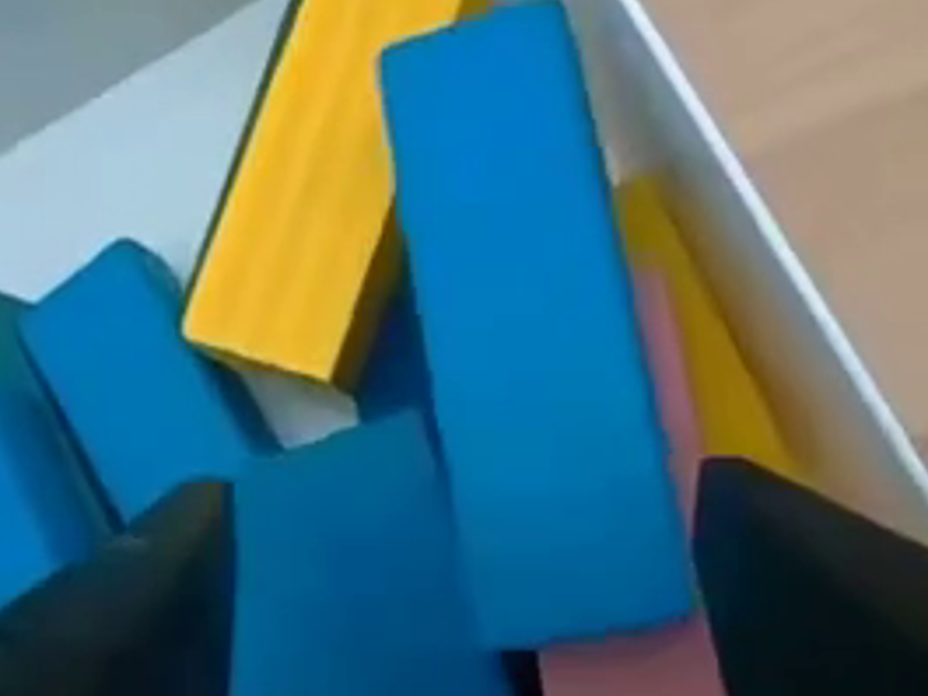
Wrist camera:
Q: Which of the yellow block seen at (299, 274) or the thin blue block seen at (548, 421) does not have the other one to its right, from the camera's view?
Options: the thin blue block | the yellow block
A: the thin blue block
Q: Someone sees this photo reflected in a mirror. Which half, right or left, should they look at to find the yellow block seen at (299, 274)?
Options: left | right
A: right
